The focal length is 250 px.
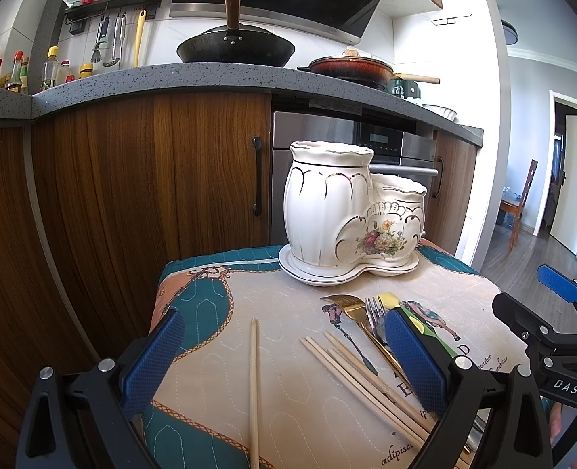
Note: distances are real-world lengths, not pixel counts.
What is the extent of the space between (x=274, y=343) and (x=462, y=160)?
1.072 metres

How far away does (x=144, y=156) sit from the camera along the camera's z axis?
358mm

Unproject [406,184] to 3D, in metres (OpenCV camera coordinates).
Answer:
(0.155, -0.066, 0.295)

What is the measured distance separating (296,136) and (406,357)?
0.467 metres

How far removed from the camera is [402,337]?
0.090 metres

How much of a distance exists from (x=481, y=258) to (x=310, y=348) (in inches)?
54.93

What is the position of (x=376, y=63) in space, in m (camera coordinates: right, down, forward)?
(0.305, -0.593, 0.673)

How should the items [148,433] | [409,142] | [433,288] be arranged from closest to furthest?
[148,433], [433,288], [409,142]

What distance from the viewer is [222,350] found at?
18.5 cm

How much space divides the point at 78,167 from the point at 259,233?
38.8cm

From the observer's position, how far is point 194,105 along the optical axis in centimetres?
36.5

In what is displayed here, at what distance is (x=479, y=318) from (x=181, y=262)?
383 millimetres

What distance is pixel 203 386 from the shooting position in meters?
0.149

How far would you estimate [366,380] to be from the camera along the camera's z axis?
0.161 m

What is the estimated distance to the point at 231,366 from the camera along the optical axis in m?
0.171

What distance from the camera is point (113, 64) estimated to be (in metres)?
0.571

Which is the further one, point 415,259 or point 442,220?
point 442,220

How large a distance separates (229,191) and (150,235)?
173 mm

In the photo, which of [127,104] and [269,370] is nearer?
[269,370]

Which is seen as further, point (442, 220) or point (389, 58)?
point (389, 58)

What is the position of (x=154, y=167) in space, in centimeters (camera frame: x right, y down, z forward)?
(-23.0, -11.8, 37.4)

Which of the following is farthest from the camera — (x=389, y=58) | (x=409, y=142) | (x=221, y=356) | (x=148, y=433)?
(x=389, y=58)

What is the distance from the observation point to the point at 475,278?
291mm
